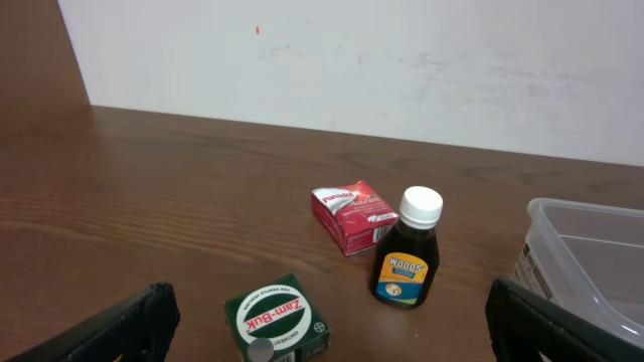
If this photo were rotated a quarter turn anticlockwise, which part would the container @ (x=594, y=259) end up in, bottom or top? top
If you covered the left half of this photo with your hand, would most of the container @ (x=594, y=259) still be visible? yes
